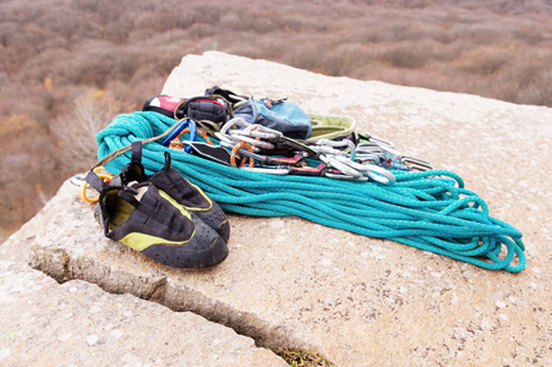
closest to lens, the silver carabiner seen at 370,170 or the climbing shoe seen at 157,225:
the climbing shoe
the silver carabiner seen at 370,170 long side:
11 cm
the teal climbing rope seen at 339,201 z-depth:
79 cm
